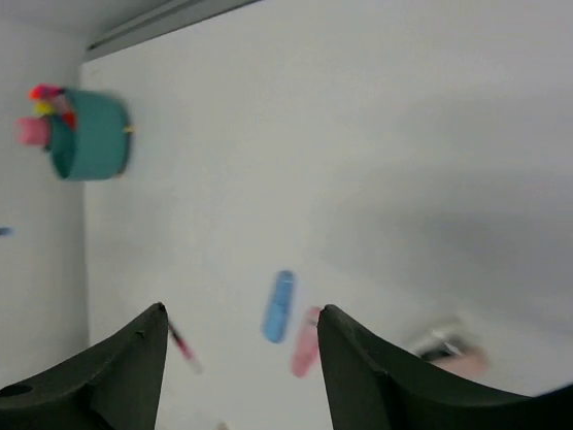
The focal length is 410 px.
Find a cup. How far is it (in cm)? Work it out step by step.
Pixel: (91, 134)
Endpoints: (90, 179), (93, 92)
Size in the image = sqrt((93 - 90)^2 + (179 - 92)^2) = 87 px
Actual size ≈ 14.0 cm
Distance from the camera = focal length * actual size / size in the image = 410 * 14.0 / 87 = 66.0 cm
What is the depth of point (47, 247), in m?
0.912
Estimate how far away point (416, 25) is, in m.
0.317
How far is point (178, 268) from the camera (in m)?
0.613
